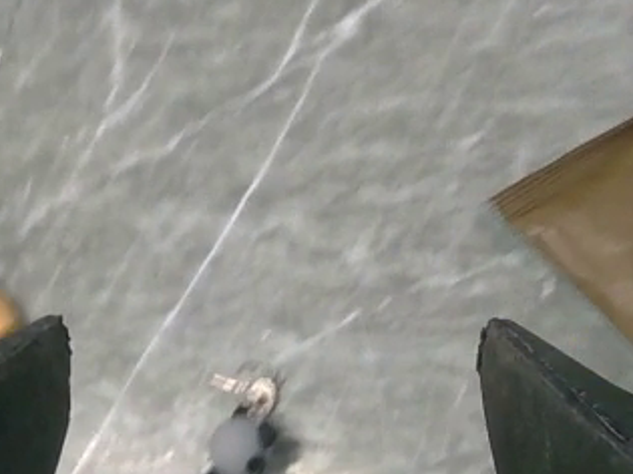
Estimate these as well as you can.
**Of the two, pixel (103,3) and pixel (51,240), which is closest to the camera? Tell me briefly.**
The closer one is pixel (51,240).

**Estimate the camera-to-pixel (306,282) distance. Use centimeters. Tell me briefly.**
Roughly 37.8 centimeters from the viewpoint.

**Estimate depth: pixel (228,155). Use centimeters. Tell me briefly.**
Pixel (228,155) sits about 42.2 centimeters away.

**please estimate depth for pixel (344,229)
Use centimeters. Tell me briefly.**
Depth: 38.4 centimeters.

